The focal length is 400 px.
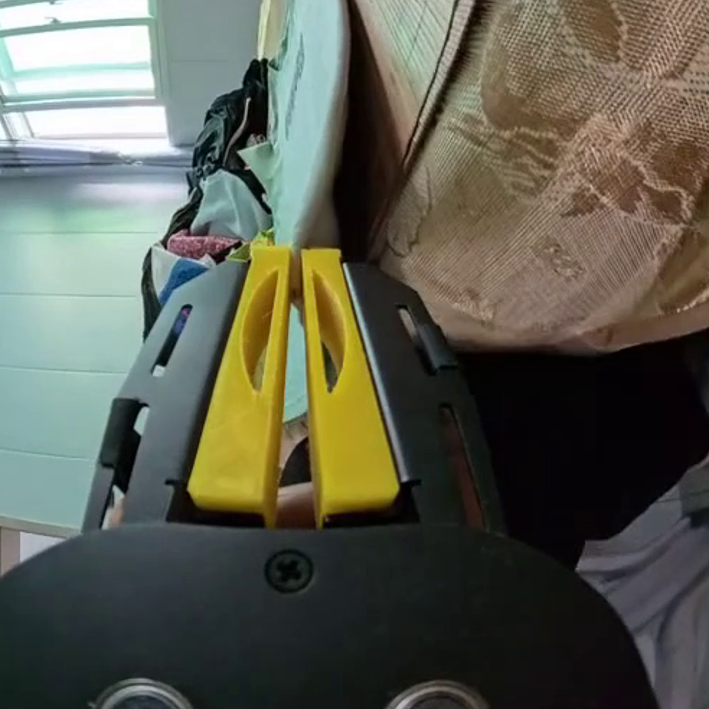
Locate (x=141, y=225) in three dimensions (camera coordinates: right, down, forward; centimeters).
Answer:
(-220.8, -129.1, 365.9)

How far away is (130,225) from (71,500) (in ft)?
9.123

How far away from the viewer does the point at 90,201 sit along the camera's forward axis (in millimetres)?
3564

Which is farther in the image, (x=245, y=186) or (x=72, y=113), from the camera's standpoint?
(x=72, y=113)

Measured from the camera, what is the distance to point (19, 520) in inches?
105.39

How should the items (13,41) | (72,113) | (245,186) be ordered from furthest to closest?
(72,113), (13,41), (245,186)

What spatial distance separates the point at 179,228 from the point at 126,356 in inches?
82.18

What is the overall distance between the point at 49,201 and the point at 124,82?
1620 millimetres

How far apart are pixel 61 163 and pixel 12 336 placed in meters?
2.009

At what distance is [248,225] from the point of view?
1372 millimetres

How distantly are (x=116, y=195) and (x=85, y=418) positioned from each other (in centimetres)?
242.6

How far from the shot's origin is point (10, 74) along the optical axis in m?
2.403

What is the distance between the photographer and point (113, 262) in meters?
3.484

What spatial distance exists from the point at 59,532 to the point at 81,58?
4.382 meters

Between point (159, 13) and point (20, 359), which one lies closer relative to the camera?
point (159, 13)

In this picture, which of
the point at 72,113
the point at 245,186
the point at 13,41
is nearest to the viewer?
the point at 245,186

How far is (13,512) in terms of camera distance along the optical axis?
267.1 centimetres

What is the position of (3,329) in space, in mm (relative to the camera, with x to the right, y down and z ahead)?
(-3398, -77, 3003)

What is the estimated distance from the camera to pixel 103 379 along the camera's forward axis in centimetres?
320.1

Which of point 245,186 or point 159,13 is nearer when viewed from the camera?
point 245,186

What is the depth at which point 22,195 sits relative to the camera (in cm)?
334.3

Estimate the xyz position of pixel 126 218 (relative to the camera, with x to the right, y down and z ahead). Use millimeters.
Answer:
(-2406, -1377, 3633)

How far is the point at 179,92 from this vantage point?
3.056m
